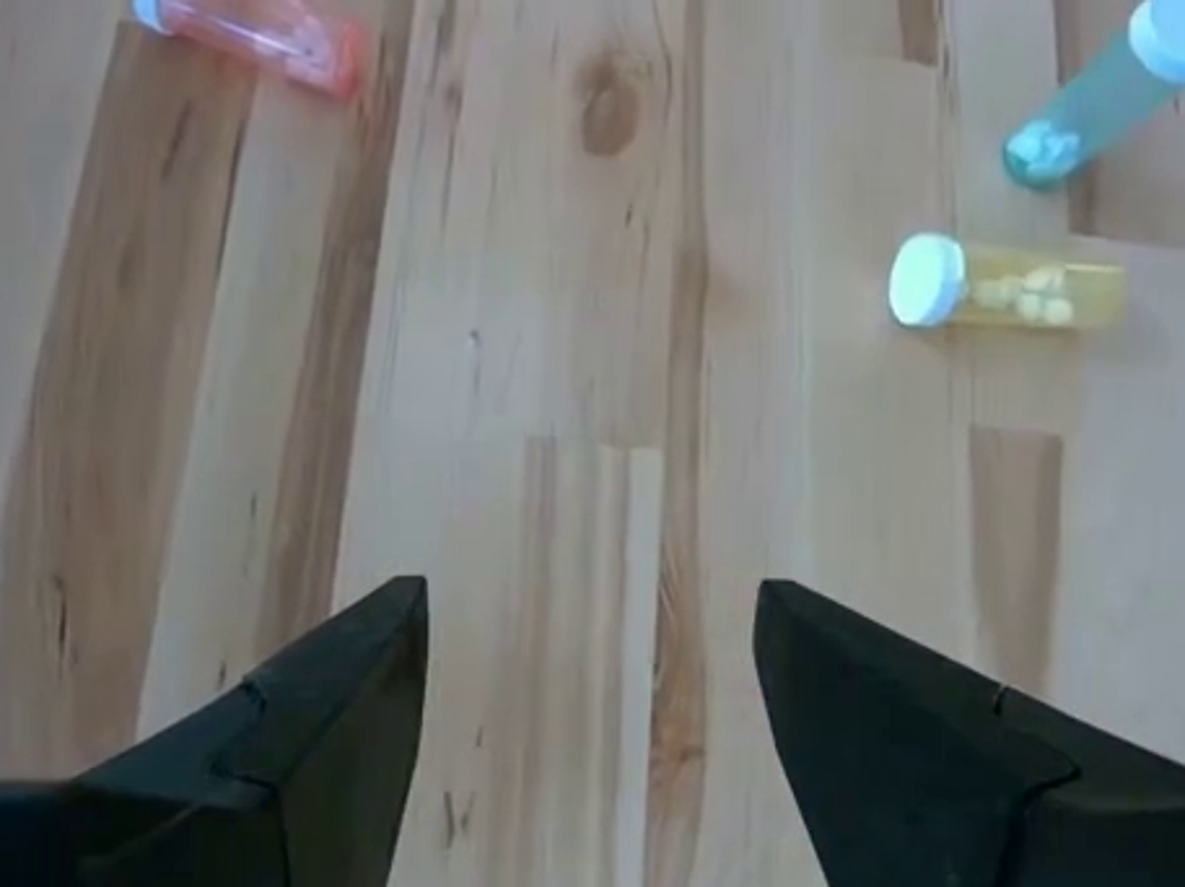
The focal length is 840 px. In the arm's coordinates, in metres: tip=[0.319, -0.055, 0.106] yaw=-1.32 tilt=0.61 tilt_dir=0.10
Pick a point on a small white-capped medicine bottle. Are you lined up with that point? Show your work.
Small white-capped medicine bottle: pixel (960, 283)
Spot straight below the gripper: (528, 658)
Offset right in the image: about 0.121 m
Offset up in the image: about 0.102 m
Image right, in the arm's axes = (cos(yaw), sin(yaw)) = (cos(-1.32), sin(-1.32)) = (0.248, -0.969)
Image up, in the arm's axes = (-sin(yaw), cos(yaw)) = (0.969, 0.248)
Move = offset right * image right + offset up * image up = 0.121 * (0.248, -0.969) + 0.102 * (0.969, 0.248) = (0.129, -0.092) m
Goal = tip + move = (0.319, -0.055) + (0.129, -0.092) = (0.448, -0.147) m
Length of the move = sqrt(0.129^2 + (-0.092)^2) = 0.158 m
Lined up (within 0.02 m)? 0.158 >= 0.02, so no
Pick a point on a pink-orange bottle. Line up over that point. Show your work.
Pink-orange bottle: pixel (304, 42)
Spot straight below the gripper: (528, 658)
Offset right in the image: about -0.068 m
Offset up in the image: about 0.177 m
Image right, in the arm's axes = (cos(yaw), sin(yaw)) = (cos(-1.32), sin(-1.32)) = (0.248, -0.969)
Image up, in the arm's axes = (-sin(yaw), cos(yaw)) = (0.969, 0.248)
Move = offset right * image right + offset up * image up = -0.068 * (0.248, -0.969) + 0.177 * (0.969, 0.248) = (0.155, 0.110) m
Goal = tip + move = (0.319, -0.055) + (0.155, 0.110) = (0.474, 0.055) m
Length of the move = sqrt(0.155^2 + 0.110^2) = 0.190 m
Lined up to begin with (within 0.02 m)? 0.190 >= 0.02, so no
